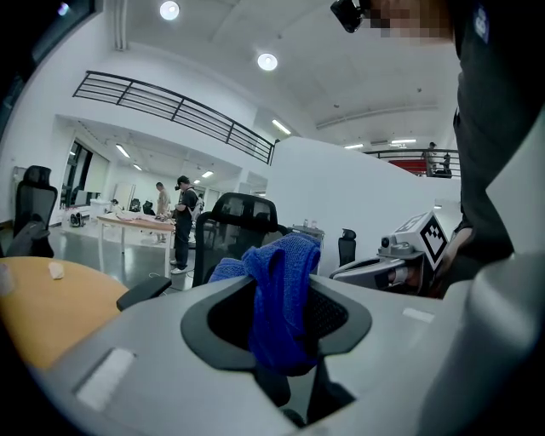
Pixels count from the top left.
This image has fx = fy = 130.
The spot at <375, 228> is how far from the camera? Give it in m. 1.855 m.
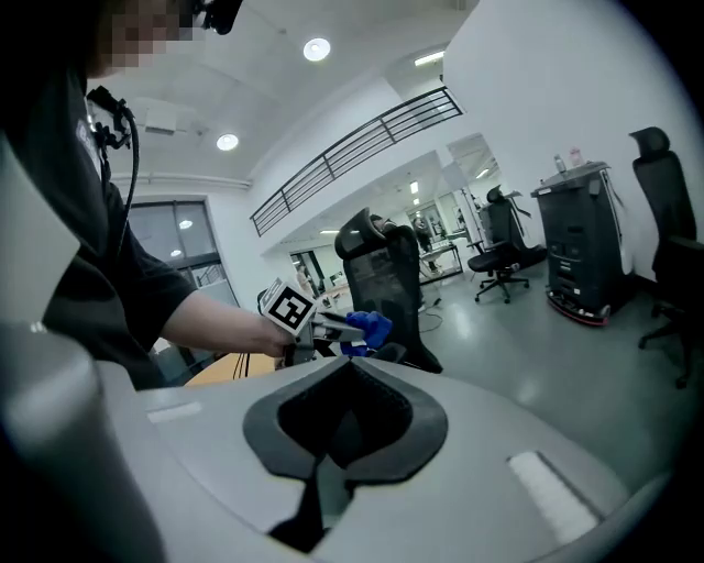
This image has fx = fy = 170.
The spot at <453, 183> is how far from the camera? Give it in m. 2.037 m.
